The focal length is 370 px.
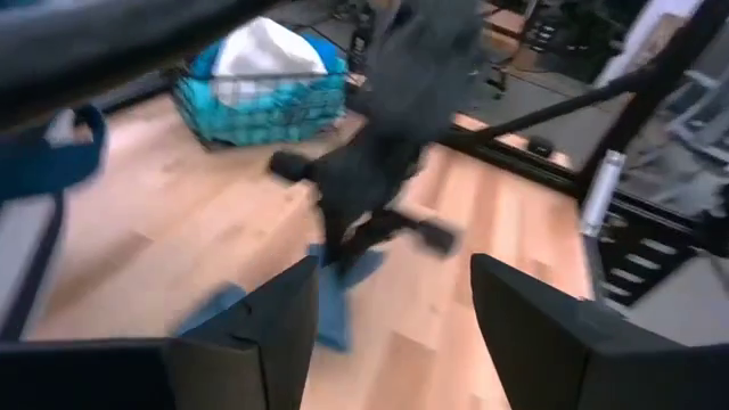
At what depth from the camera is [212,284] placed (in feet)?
1.227

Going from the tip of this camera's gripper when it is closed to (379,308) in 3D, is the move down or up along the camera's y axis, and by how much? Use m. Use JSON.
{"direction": "down", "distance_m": 0.090}

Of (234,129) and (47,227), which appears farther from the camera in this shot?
(234,129)

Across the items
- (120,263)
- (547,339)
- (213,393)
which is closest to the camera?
(213,393)

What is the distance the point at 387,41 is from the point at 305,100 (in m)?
0.305

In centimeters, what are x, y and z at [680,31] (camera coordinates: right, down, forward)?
(44.2, -25.0, 51.4)

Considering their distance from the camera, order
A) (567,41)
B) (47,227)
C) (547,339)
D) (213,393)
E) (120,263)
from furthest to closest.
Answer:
(567,41) > (120,263) > (47,227) > (547,339) > (213,393)

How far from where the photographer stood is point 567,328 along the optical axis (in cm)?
6.4

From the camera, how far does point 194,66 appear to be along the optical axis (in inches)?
20.83

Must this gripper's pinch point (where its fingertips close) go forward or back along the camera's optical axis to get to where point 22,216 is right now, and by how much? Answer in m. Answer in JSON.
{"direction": "forward", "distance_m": 0.115}

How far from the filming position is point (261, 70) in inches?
19.94

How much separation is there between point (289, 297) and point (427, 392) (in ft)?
1.052

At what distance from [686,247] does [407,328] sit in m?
0.596

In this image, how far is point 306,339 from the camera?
0.290 ft

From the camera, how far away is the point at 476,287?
0.102 meters

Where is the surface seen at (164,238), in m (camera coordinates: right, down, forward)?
(-0.222, 0.033, 0.402)

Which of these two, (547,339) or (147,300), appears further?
(147,300)

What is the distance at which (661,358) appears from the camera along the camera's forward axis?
1.86 inches

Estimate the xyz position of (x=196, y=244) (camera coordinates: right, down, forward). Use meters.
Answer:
(-0.188, 0.039, 0.406)

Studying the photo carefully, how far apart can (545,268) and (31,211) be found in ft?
1.872

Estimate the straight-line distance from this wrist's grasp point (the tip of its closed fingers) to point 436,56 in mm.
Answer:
212

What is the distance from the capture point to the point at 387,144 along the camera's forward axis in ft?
0.978

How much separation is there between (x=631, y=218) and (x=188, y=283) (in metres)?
0.745

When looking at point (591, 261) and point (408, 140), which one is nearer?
point (408, 140)

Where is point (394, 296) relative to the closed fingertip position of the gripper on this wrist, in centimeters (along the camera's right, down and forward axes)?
(2.2, 8.2, 31.4)

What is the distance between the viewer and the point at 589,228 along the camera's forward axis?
626 mm

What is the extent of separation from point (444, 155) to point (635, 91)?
31.9cm
